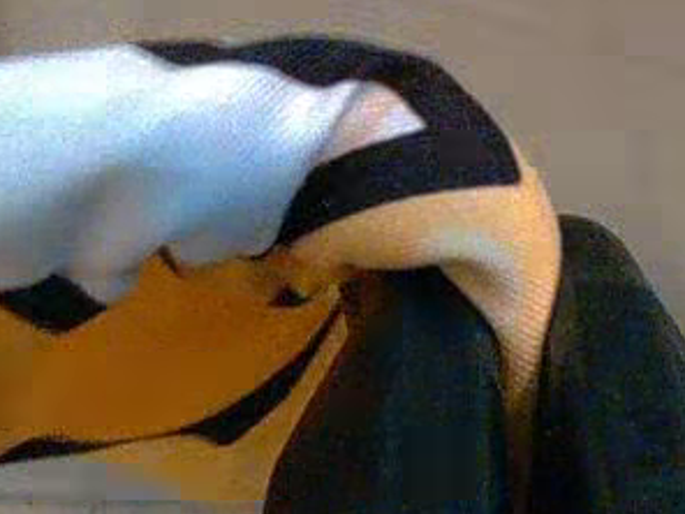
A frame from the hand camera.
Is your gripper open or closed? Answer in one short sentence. My gripper is closed on a fold of the cloth.
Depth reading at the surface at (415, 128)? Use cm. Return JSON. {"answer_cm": 7.6}
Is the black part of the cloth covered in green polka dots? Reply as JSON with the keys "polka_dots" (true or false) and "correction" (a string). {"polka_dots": false, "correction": "The black part of the cloth is plain, with no green polka dots."}
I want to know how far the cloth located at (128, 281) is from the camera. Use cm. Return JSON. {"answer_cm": 8.5}
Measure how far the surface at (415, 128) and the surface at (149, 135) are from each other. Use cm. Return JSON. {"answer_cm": 2.1}
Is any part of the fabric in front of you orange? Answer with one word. Yes
